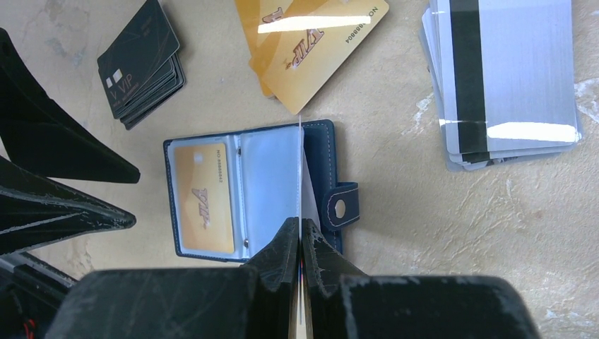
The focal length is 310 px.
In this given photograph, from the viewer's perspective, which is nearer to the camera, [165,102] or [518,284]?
[518,284]

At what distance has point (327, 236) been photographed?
19.7 centimetres

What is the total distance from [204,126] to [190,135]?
18mm

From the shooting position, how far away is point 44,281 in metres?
0.387

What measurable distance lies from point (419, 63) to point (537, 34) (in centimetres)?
5.5

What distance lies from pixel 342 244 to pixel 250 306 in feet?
0.571

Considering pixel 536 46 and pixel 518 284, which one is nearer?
pixel 536 46

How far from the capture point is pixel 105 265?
1.073 feet

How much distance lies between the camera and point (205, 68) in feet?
0.801

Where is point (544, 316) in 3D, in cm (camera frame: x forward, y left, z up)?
(16.2, -12.8, -7.6)

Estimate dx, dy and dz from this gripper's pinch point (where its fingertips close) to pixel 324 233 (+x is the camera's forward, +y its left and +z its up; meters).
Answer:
(0.046, -0.014, -0.012)

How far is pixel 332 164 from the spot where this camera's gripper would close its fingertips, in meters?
0.054

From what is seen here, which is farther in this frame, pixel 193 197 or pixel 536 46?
pixel 193 197

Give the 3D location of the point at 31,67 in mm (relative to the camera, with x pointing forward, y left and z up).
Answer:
(352, 318, 123)

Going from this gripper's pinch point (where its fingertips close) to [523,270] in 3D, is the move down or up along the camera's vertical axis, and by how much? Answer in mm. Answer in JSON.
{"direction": "down", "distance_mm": 26}

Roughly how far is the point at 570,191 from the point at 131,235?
34.5 centimetres

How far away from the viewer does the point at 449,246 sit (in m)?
0.179

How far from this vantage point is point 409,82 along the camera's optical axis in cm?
18.1

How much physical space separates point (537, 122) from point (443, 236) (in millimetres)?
77

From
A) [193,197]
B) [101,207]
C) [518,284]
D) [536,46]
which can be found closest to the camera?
[536,46]

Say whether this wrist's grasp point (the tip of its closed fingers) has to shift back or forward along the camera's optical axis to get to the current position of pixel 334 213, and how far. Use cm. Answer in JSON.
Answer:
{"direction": "forward", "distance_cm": 2.7}

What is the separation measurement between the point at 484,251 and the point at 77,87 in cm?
39.5

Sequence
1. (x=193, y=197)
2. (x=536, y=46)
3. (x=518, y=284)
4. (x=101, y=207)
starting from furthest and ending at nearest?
(x=193, y=197)
(x=101, y=207)
(x=518, y=284)
(x=536, y=46)

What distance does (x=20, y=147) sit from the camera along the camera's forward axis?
19.5cm

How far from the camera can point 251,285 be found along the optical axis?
0.033 m

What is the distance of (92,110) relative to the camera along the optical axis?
0.311 metres

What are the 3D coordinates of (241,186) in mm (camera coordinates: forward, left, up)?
(229, 48, -9)
